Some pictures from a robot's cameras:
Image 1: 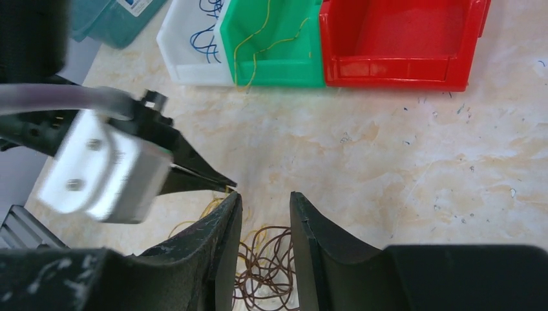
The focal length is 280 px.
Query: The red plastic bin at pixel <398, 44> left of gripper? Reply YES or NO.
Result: NO
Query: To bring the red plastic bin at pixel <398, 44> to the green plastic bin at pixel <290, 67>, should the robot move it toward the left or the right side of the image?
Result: left
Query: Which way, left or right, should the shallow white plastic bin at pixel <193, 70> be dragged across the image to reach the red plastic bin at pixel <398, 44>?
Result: right
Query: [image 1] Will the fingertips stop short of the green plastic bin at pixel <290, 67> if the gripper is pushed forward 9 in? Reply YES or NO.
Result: NO
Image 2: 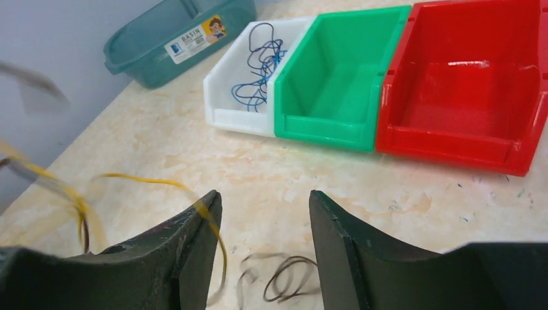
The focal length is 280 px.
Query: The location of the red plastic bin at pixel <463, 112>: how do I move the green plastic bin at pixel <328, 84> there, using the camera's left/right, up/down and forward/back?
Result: 5.1 in right; 2.3 in down; 4.1 in back
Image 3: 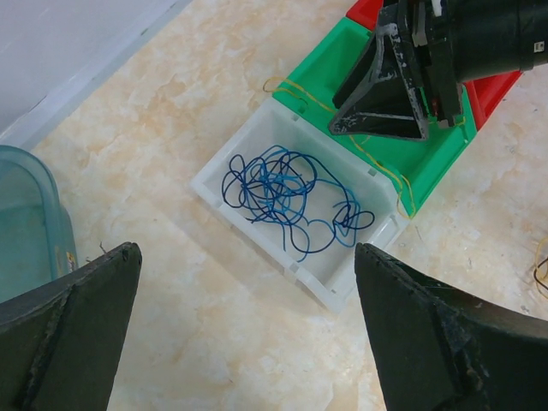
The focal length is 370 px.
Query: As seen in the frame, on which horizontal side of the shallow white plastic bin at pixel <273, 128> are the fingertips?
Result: left
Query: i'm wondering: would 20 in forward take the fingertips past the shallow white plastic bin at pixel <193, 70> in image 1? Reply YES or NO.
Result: YES
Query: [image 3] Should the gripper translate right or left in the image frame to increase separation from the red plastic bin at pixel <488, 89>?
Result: left
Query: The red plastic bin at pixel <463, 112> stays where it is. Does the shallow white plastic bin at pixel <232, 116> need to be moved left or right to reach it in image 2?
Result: right
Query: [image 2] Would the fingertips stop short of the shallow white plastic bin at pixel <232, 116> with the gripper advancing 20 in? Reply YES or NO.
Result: NO
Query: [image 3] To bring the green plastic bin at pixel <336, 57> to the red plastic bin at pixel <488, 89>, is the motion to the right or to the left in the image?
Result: right
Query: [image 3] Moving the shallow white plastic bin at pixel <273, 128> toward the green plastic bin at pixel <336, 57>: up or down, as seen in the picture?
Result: up
